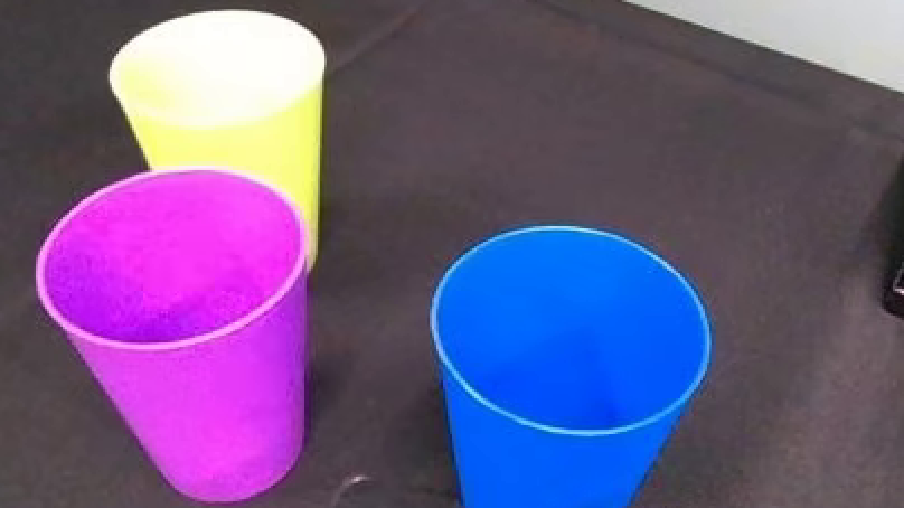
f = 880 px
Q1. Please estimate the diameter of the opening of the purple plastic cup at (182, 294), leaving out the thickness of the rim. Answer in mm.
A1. 60 mm.

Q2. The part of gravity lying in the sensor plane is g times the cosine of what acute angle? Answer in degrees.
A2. 44 degrees.

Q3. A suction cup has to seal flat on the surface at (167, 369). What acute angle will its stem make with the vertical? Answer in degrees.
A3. 83 degrees.

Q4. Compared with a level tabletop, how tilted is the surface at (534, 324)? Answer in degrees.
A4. 84 degrees.

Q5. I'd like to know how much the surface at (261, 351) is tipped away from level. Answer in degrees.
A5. 82 degrees.

